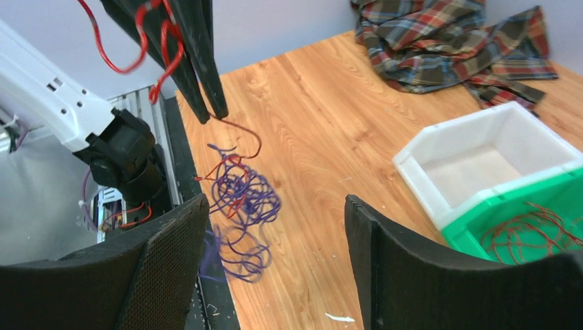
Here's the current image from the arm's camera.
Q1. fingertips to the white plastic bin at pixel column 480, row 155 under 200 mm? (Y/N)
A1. N

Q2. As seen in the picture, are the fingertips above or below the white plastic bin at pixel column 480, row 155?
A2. In the picture, the fingertips are below the white plastic bin at pixel column 480, row 155.

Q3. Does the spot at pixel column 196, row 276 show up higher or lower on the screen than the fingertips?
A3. In the photo, the spot at pixel column 196, row 276 appears lower than the fingertips.

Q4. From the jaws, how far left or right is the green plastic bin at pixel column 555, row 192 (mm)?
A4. Around 317 mm to the right.

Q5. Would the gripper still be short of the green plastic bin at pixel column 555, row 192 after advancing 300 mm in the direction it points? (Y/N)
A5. N

